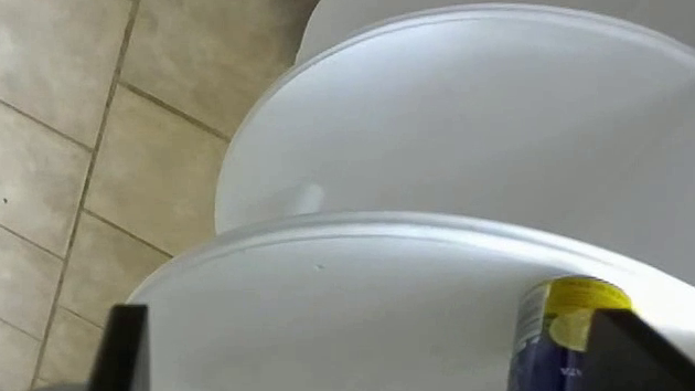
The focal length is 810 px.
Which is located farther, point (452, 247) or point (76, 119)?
point (76, 119)

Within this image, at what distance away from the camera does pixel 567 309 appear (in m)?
0.407

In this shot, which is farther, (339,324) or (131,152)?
(131,152)

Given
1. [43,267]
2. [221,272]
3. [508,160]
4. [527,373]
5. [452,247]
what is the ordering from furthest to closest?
[43,267]
[508,160]
[221,272]
[452,247]
[527,373]

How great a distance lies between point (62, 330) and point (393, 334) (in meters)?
1.416

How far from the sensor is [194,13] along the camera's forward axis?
3.776 feet

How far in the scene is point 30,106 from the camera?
1.339 m

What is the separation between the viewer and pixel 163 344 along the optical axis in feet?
1.831

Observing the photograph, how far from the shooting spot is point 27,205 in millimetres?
1495

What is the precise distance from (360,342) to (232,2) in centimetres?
73.9

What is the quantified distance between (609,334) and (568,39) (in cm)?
53.7

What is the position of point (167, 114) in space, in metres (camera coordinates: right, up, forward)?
(-0.288, 0.130, 1.274)

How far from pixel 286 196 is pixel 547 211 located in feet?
0.792

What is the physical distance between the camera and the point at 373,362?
0.511 meters

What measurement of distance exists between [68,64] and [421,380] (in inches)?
37.55

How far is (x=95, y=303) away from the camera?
1628mm

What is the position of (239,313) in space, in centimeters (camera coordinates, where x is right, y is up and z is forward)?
(-6.9, -7.6, 51.6)

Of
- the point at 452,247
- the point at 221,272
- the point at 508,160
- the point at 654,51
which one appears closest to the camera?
the point at 452,247

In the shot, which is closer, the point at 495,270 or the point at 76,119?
the point at 495,270

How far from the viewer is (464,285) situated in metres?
0.455

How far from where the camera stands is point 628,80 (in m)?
0.671

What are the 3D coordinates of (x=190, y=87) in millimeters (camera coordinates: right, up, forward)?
(-242, 166, 1234)

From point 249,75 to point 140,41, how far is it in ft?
0.577
